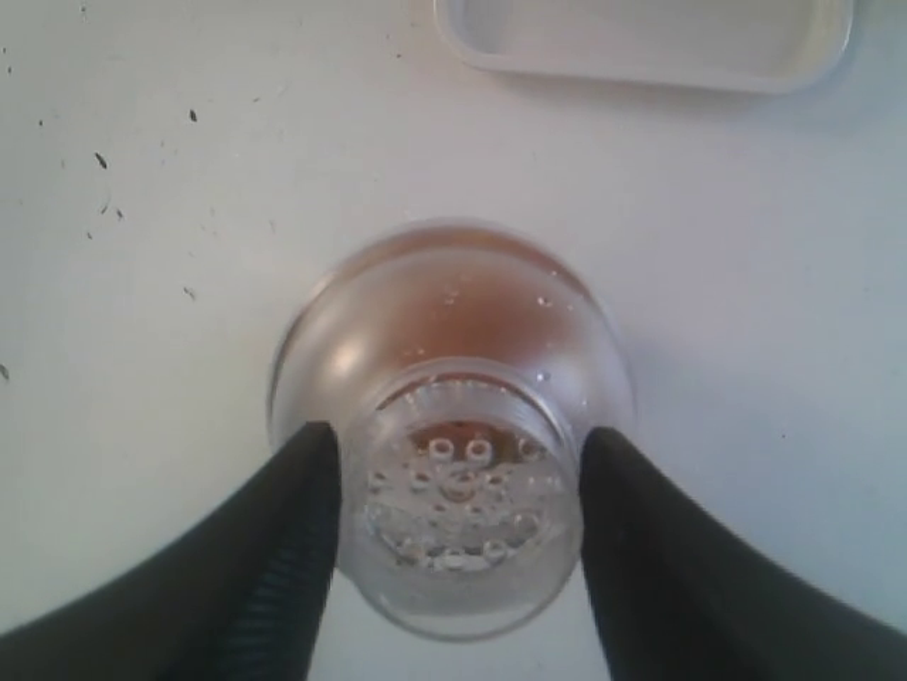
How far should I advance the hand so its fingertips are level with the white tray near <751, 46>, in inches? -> About 8.8 inches, forward only.
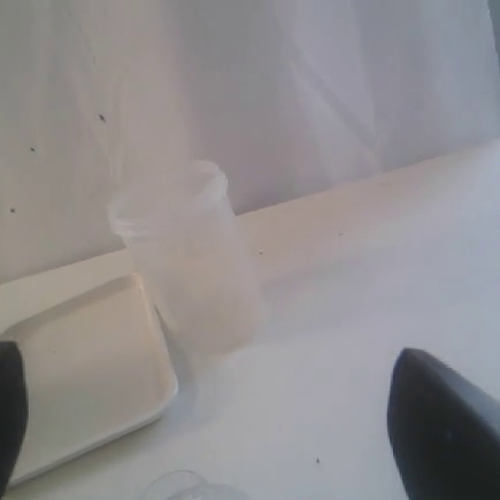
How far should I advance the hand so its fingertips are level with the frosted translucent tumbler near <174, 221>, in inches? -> About 11.8 inches, forward only.
